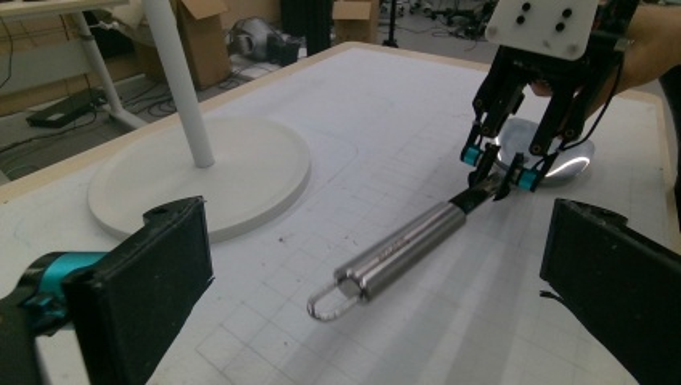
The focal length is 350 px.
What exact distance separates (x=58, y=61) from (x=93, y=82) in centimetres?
50.6

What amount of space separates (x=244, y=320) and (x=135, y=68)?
2.63 m

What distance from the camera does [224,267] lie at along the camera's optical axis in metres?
0.26

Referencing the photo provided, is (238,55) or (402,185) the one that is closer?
(402,185)

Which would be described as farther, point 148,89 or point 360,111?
point 148,89

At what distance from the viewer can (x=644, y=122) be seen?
44.3 centimetres

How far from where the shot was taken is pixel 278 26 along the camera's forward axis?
313.8cm

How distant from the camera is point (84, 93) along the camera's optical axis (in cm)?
199.6

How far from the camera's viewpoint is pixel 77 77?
6.462 feet

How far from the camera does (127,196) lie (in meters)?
0.31

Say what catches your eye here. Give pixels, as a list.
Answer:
- steel handle (402, 247)

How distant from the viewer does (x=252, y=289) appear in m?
0.24

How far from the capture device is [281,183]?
12.63 inches

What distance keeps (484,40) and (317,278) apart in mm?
3401

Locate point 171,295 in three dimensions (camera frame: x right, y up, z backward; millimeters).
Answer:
(-35, -22, -71)

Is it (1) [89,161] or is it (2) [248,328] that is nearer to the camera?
(2) [248,328]

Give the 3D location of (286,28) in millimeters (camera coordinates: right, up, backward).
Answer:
(-453, 1410, -2997)

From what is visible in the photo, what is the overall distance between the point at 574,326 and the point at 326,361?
15.7cm
